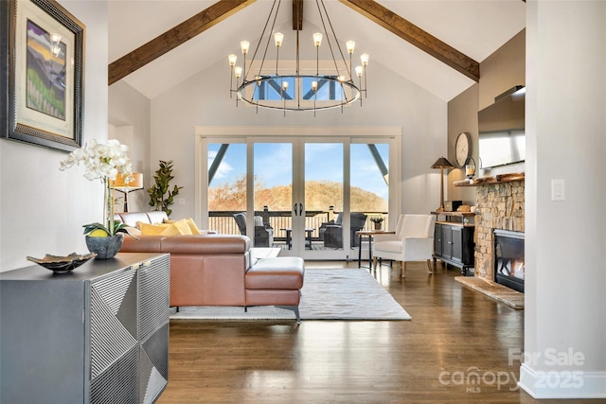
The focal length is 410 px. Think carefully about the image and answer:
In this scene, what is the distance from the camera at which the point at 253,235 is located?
7.59m

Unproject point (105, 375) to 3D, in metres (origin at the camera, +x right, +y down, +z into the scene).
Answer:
(-0.74, 0.65, 1.54)

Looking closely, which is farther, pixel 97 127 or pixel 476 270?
pixel 476 270

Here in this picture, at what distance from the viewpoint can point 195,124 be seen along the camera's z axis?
753 cm

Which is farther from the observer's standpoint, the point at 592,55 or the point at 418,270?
the point at 418,270

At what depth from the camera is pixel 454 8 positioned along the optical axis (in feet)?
16.7

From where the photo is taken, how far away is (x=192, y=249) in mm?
3545

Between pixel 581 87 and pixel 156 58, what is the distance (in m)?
5.33

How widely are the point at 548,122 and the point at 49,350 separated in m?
2.53

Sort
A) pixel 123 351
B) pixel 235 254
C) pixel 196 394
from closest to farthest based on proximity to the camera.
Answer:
pixel 123 351, pixel 196 394, pixel 235 254

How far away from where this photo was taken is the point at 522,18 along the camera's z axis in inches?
184

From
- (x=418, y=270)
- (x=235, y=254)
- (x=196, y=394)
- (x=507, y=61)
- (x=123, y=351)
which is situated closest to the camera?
(x=123, y=351)

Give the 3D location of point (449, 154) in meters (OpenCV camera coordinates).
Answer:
(2.61, -0.85, 7.39)

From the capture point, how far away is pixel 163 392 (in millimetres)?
2227

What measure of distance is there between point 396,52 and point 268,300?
197 inches

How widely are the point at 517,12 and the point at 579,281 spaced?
3.63 m

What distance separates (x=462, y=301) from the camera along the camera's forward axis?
4.34 meters

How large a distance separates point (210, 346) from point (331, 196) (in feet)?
16.1

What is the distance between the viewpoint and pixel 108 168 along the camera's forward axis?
1.91 meters

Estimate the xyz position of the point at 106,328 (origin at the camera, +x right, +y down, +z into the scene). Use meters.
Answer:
(-0.74, 0.48, 1.55)

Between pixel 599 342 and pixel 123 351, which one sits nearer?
pixel 123 351

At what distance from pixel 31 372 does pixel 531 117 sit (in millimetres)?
2600

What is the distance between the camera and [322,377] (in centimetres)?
244
